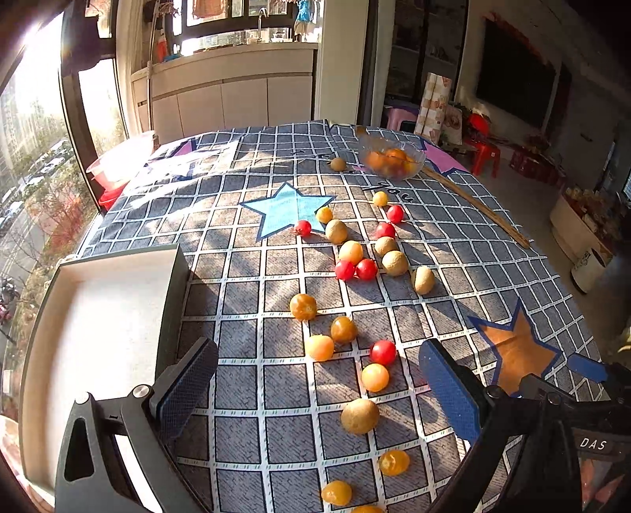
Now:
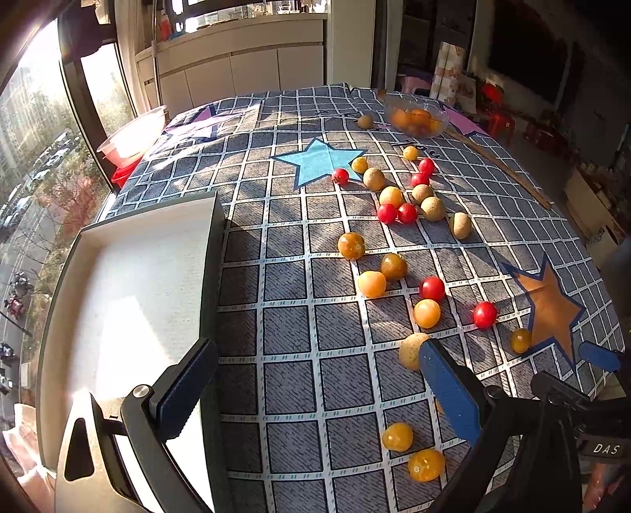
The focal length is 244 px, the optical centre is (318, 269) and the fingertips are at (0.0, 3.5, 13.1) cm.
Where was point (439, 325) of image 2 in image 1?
[388, 388]
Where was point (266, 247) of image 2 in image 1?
[223, 303]
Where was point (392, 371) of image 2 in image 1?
[336, 432]
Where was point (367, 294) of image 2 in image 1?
[315, 357]
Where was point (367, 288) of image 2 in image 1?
[315, 352]
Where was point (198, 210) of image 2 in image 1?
[161, 262]
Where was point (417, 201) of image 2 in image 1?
[379, 254]
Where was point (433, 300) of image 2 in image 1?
[381, 365]
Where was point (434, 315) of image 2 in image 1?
[381, 380]
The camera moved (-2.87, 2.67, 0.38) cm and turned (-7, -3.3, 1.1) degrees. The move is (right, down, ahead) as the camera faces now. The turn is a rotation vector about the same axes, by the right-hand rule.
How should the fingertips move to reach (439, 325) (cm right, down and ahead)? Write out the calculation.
In image 1: (388, 388)
Lens distortion: too large to triangulate
Depth by eye ≈ 17.3 cm
Right of the camera ≈ 9.6 cm
Down from the camera ≈ 4.4 cm
From the fingertips = (right, down, depth) - fingertips = (9.6, 4.4, 17.3) - (0.0, 3.5, 13.1) = (9.6, 0.9, 4.2) cm
Is that point where the fingertips would close? no
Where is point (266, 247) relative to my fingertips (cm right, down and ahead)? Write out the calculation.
In image 1: (223, 303)
Lens distortion: too large to triangulate
Depth by eye ≈ 21.9 cm
Right of the camera ≈ -4.8 cm
Down from the camera ≈ -2.1 cm
From the fingertips = (right, down, depth) - fingertips = (-4.8, -2.1, 21.9) - (0.0, 3.5, 13.1) = (-4.8, -5.6, 8.8) cm
Is that point where the fingertips would close? no
